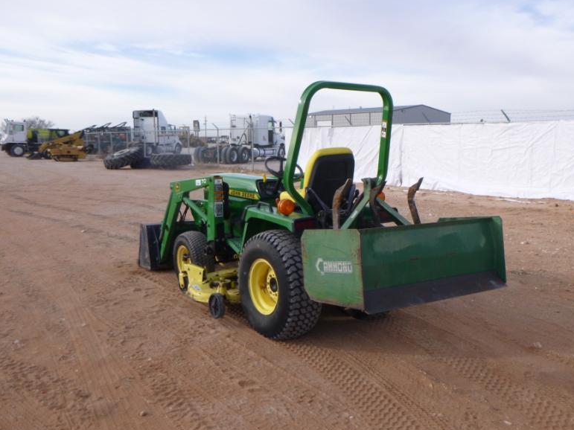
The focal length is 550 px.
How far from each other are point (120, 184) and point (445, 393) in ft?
52.4

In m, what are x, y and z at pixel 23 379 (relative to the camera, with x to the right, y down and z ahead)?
(-1.86, 1.16, 3.96)

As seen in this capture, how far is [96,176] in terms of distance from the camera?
20954 millimetres

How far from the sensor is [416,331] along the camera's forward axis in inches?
190

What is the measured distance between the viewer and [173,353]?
4.39 metres

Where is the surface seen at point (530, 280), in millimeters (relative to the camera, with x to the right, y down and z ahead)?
(2911, 777, 6562)

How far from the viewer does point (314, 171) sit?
4734mm

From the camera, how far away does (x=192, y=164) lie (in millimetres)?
28194

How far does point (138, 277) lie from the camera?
658 cm

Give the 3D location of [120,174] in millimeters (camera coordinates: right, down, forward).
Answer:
(-6699, -1639, 22284)

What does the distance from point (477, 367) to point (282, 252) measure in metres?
1.70

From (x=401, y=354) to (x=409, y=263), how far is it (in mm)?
788

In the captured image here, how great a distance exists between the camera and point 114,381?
3919 millimetres

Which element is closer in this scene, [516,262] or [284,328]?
[284,328]

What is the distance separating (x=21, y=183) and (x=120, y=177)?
3.66m

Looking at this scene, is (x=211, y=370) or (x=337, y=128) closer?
(x=211, y=370)

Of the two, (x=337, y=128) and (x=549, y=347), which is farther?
(x=337, y=128)

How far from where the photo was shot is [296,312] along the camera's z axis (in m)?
4.33

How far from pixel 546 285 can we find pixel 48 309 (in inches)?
213

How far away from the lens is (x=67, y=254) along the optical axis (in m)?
7.79

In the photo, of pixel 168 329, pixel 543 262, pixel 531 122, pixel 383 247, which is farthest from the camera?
pixel 531 122

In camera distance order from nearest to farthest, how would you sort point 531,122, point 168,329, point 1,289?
point 168,329, point 1,289, point 531,122

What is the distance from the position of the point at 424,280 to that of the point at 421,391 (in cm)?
83
